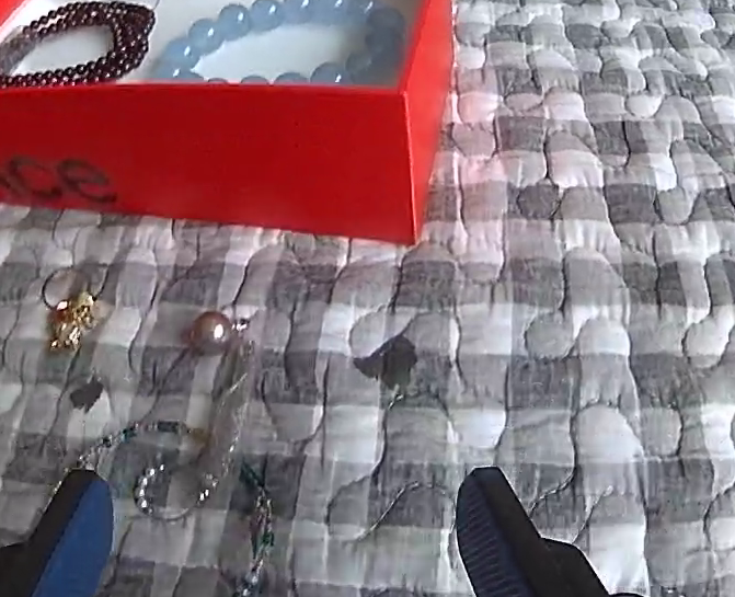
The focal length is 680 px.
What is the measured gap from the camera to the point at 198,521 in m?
0.156

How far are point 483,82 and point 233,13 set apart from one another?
3.73 inches

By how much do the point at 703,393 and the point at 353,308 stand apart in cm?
10.0

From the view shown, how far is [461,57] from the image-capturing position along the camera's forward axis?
0.827 feet

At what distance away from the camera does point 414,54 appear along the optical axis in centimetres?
16.0

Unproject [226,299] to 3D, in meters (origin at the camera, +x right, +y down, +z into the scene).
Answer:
(-0.042, 0.000, 0.197)

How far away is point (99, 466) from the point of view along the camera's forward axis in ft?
0.545

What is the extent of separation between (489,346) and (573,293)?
0.102 ft

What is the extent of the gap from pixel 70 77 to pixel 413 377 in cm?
15.0

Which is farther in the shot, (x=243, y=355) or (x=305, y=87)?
(x=243, y=355)

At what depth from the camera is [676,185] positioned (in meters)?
0.209

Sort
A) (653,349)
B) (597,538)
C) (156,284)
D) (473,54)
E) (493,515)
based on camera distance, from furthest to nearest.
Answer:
(473,54)
(156,284)
(653,349)
(597,538)
(493,515)

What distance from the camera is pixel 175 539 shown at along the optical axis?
0.503ft

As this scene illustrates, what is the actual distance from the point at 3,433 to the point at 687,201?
225 mm

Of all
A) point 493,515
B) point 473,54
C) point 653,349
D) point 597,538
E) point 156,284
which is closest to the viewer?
point 493,515

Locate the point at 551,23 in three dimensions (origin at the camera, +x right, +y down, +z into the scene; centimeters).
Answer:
(8.0, -11.6, 26.2)

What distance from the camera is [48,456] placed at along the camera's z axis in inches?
6.64

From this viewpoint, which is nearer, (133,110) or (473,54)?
(133,110)

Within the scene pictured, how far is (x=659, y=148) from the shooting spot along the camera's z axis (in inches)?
8.49

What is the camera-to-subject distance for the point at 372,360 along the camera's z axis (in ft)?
0.588

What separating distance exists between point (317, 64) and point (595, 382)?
0.121 meters

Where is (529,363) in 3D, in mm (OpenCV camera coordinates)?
(43, 17, 174)
